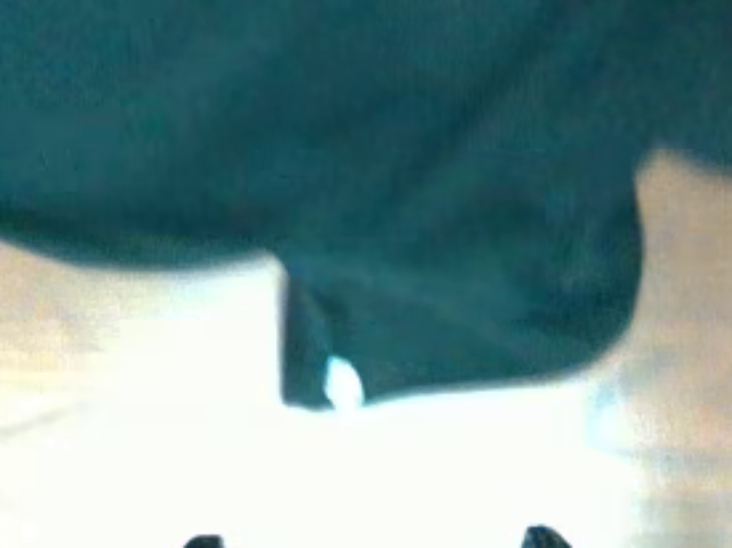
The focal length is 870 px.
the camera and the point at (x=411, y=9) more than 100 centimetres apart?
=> no
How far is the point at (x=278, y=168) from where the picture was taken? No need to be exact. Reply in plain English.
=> Depth: 42 centimetres.
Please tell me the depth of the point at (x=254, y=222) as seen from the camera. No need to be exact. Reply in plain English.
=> Its depth is about 43 centimetres.
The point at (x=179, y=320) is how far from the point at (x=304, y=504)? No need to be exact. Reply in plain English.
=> Around 11 centimetres, point to point.
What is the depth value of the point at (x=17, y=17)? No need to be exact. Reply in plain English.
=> Its depth is about 45 centimetres.
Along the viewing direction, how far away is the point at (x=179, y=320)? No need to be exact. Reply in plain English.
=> Roughly 45 centimetres.
